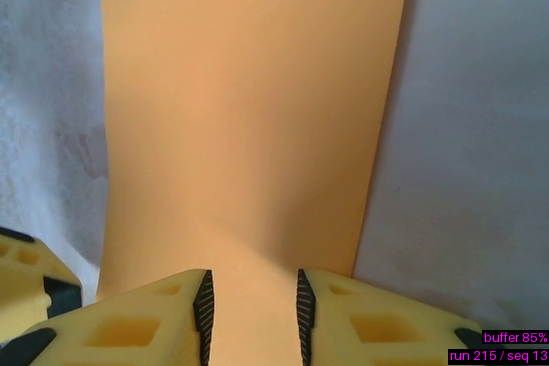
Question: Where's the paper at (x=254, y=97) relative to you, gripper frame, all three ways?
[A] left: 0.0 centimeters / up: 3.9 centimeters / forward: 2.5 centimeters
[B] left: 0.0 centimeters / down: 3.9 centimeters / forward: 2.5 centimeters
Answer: A

